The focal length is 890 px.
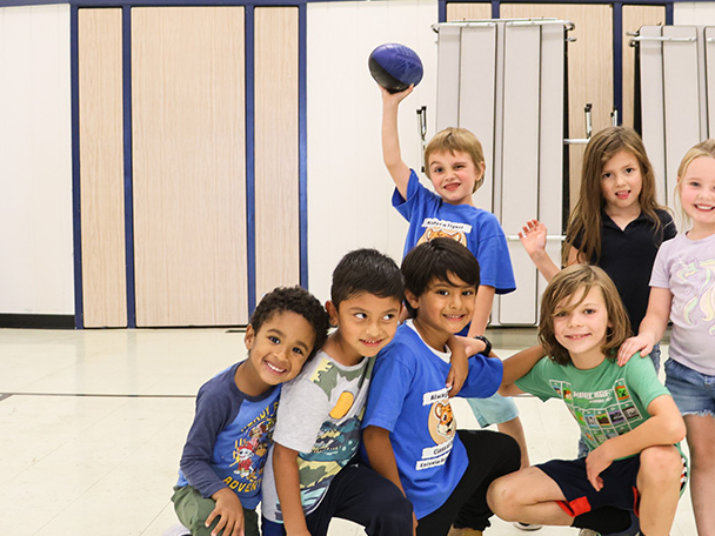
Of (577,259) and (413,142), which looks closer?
(577,259)

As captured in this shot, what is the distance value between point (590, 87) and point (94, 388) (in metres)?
3.67

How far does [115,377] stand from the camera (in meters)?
4.79

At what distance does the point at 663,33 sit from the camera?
17.8 ft

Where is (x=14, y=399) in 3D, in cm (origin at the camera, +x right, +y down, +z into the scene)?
(-155, 60, 435)

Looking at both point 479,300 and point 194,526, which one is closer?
point 194,526

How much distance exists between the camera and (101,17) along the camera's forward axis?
6.45 metres

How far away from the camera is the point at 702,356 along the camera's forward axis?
6.69 feet

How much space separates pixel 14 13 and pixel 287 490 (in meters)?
5.66

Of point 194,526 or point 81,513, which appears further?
point 81,513

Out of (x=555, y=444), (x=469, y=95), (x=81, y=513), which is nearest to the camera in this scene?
(x=81, y=513)

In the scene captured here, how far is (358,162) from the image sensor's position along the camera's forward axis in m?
6.20

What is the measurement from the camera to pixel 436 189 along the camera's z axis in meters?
2.57

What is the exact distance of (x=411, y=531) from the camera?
1902 mm

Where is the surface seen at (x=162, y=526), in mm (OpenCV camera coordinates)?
(-541, 729, 2637)

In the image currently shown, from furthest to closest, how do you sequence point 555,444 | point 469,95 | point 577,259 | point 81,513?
point 469,95, point 555,444, point 81,513, point 577,259

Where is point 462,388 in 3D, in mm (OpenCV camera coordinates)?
(256, 290, 2136)

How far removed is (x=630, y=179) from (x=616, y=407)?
0.62m

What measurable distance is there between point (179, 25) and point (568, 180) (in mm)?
2930

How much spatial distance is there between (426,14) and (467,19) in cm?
31

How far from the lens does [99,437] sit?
361cm

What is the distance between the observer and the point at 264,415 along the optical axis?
1.93 m

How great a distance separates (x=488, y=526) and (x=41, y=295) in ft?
16.9
